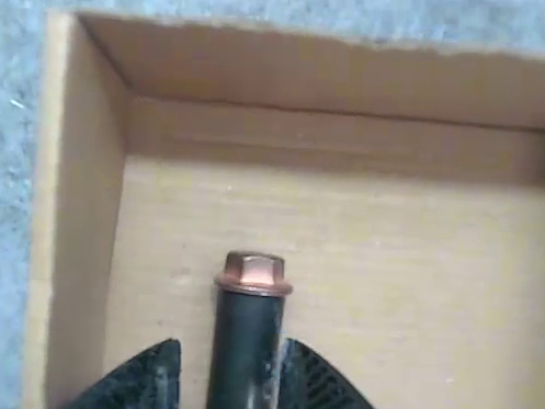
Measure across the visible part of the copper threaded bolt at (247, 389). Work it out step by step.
True span ≈ 1.6 cm
Opposite edges: (209, 387), (271, 391)
Span in the image = √((271 − 209)² + (391 − 387)²) = 62 px
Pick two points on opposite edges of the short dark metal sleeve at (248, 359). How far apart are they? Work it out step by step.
True span ≈ 1.6 cm
Opposite edges: (212, 355), (274, 363)
Span in the image = √((274 − 212)² + (363 − 355)²) = 63 px
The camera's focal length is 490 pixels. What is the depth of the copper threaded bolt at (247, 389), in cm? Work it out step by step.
Depth = focal length × true span ÷ span in the image = 490 × 1.6 ÷ 62 = 12.6 cm
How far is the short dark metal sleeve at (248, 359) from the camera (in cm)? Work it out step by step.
Depth = focal length × true span ÷ span in the image = 490 × 1.6 ÷ 63 = 12.4 cm
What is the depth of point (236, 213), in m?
0.141
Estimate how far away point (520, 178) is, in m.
0.143
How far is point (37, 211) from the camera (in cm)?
8.8
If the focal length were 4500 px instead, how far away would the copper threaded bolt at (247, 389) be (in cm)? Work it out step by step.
Depth = focal length × true span ÷ span in the image = 4500 × 1.6 ÷ 62 = 116.1 cm
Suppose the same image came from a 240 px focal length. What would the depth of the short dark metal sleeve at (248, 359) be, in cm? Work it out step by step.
Depth = focal length × true span ÷ span in the image = 240 × 1.6 ÷ 63 = 6.1 cm
